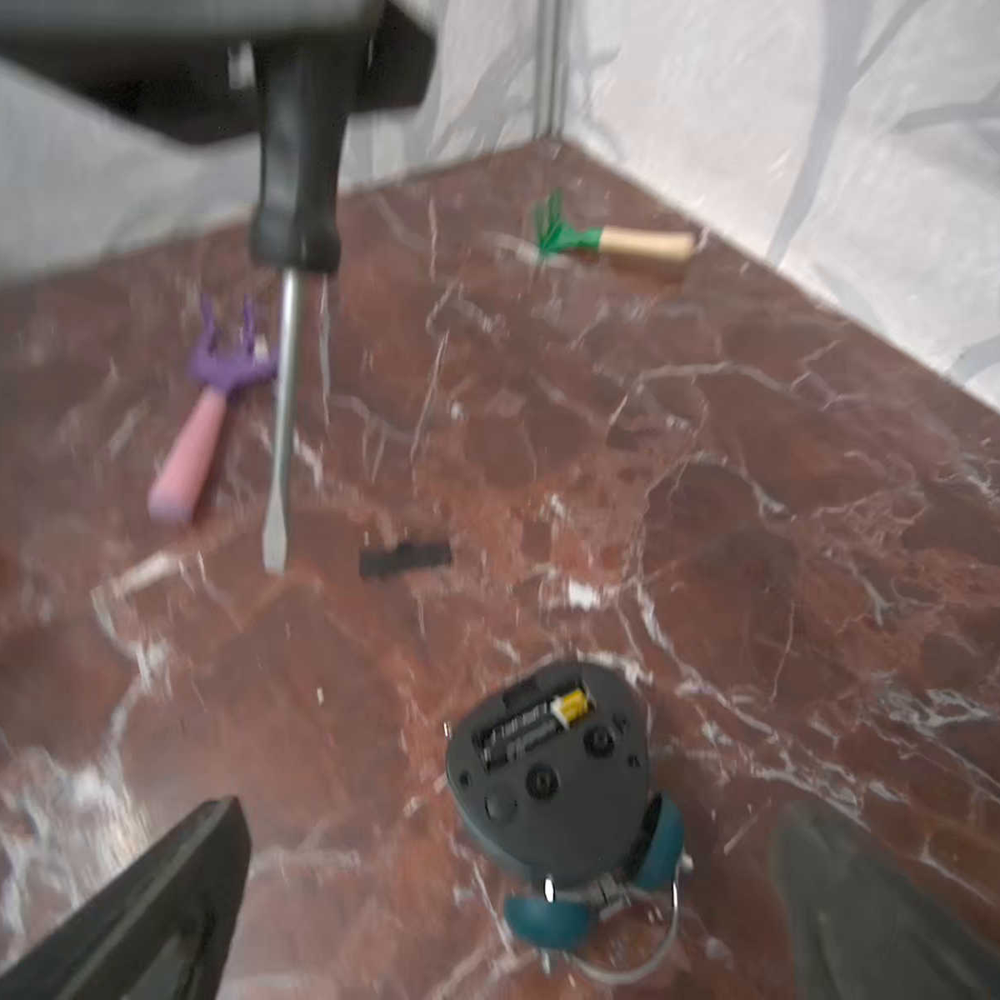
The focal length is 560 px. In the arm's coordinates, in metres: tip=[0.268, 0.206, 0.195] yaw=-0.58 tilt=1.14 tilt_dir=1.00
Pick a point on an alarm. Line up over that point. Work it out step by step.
Alarm: pixel (546, 769)
Spot straight below the gripper: (508, 918)
Gap right in the picture ≈ 0.015 m
Gap up in the picture ≈ 0.046 m
Picture right, in the arm's axes = (cos(yaw), sin(yaw)) = (cos(-0.58), sin(-0.58)) = (0.836, -0.548)
Picture up, in the arm's axes = (-sin(yaw), cos(yaw)) = (0.548, 0.836)
Move = gap right × picture right + gap up × picture up = 0.015 × (0.836, -0.548) + 0.046 × (0.548, 0.836) = (0.038, 0.030) m
New position = tip + move = (0.268, 0.206) + (0.038, 0.030) = (0.306, 0.236) m
Length of the move = √(0.038² + 0.030²) = 0.048 m
Already lined up (within 0.02 m)? 0.048 ≥ 0.02, so no
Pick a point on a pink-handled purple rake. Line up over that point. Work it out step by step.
Pink-handled purple rake: pixel (210, 417)
Spot straight below the gripper: (508, 918)
Gap right in the picture ≈ -0.218 m
Gap up in the picture ≈ 0.276 m
Picture right, in the arm's axes = (cos(yaw), sin(yaw)) = (cos(-0.58), sin(-0.58)) = (0.836, -0.548)
Picture up, in the arm's axes = (-sin(yaw), cos(yaw)) = (0.548, 0.836)
Move = gap right × picture right + gap up × picture up = -0.218 × (0.836, -0.548) + 0.276 × (0.548, 0.836) = (-0.031, 0.350) m
New position = tip + move = (0.268, 0.206) + (-0.031, 0.350) = (0.237, 0.556) m
Length of the move = √((-0.031)² + 0.350²) = 0.351 m
Already lined up (within 0.02 m)? 0.351 ≥ 0.02, so no
